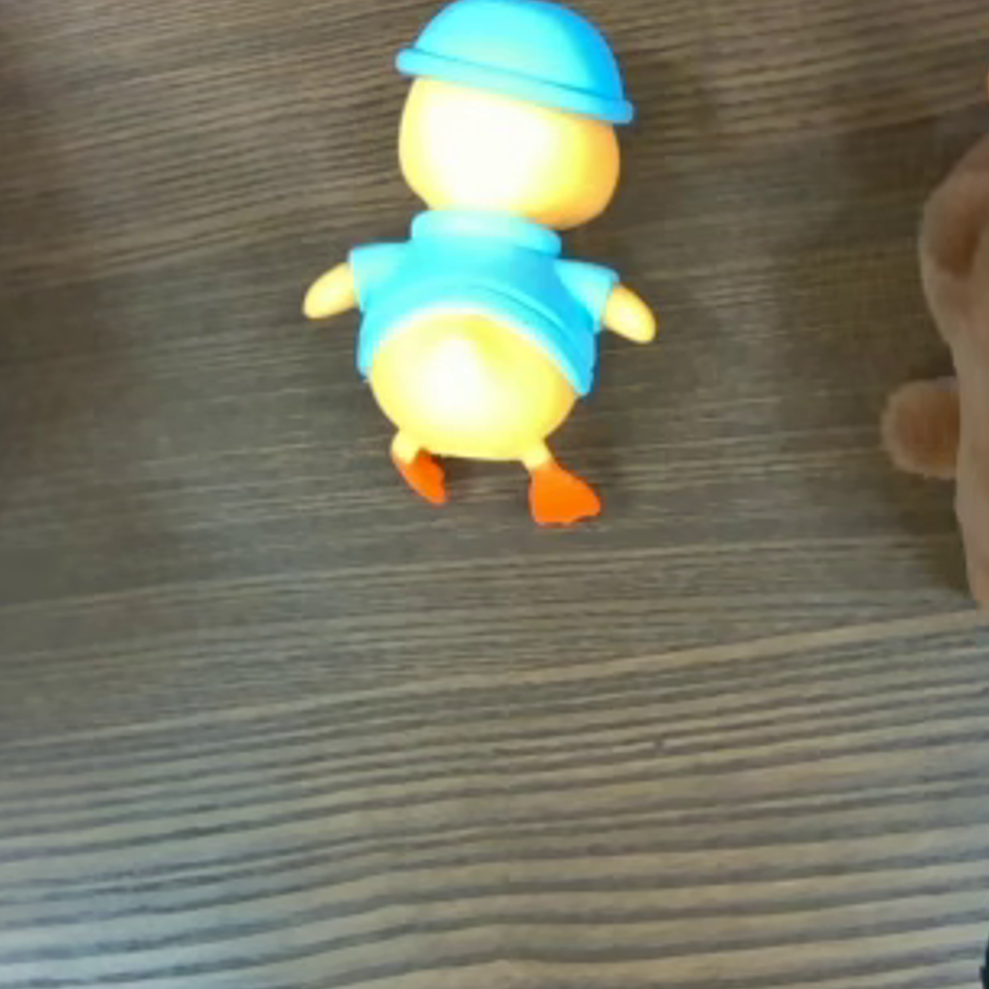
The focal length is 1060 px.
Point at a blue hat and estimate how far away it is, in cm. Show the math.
Position in the image: (513, 43)
Opposite edges: (428, 26), (621, 72)
Size in the image = √((621 - 428)² + (72 - 26)²) = 198 px
Actual size ≈ 4.3 cm
Distance = focal length · actual size / size in the image = 1060 · 4.3 / 198 = 23.0 cm
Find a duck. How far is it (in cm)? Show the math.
Position in the image: (484, 309)
Opposite edges: (422, 496), (577, 14)
Size in the image = √((577 - 422)² + (496 - 14)²) = 506 px
Actual size ≈ 11.3 cm
Distance = focal length · actual size / size in the image = 1060 · 11.3 / 506 = 23.7 cm
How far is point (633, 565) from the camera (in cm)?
26.1
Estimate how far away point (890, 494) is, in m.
0.26
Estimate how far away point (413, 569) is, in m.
0.27
